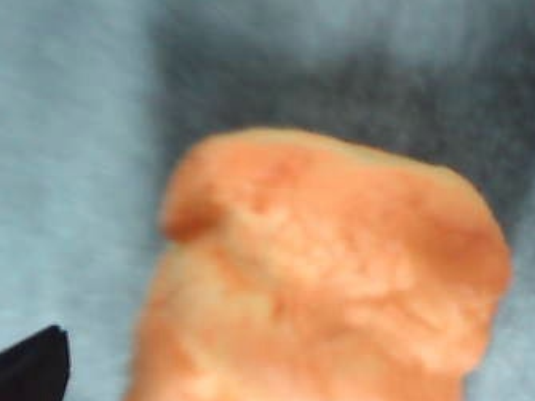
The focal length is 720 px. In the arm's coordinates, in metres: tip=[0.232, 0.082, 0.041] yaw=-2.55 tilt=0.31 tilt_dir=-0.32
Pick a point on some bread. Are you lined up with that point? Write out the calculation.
Bread: pixel (312, 336)
Going straight down, the gripper lands at: (338, 346)
Gap right in the image ≈ -0.001 m
Gap up in the image ≈ 0.007 m
Image right, in the arm's axes = (cos(yaw), sin(yaw)) = (cos(-2.55), sin(-2.55)) = (-0.830, -0.558)
Image up, in the arm's axes = (-sin(yaw), cos(yaw)) = (0.558, -0.830)
Move = gap right · image right + gap up · image up = -0.001 · (-0.830, -0.558) + 0.007 · (0.558, -0.830) = (0.005, -0.005) m
New position = tip + move = (0.232, 0.082) + (0.005, -0.005) = (0.237, 0.077) m
Length of the move = √(0.005² + (-0.005)²) = 0.007 m
Lined up (within 0.02 m)? 0.007 < 0.02, so yes
